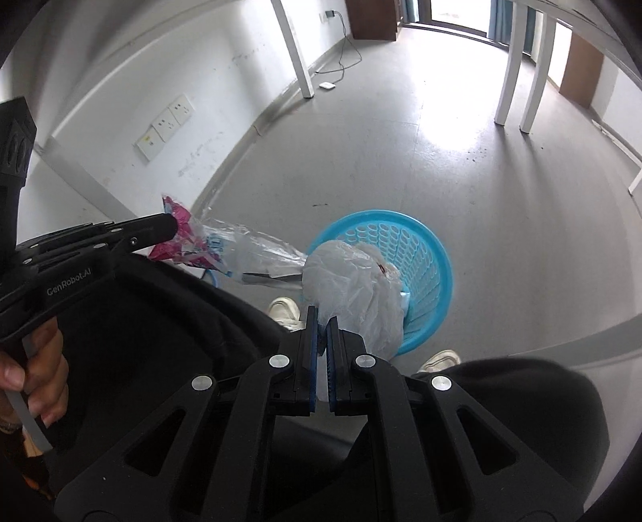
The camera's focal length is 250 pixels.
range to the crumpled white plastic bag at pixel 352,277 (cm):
14.6
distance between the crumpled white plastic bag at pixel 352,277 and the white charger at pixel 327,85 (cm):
146.0
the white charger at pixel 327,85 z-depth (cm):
120.4
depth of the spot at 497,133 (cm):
82.8
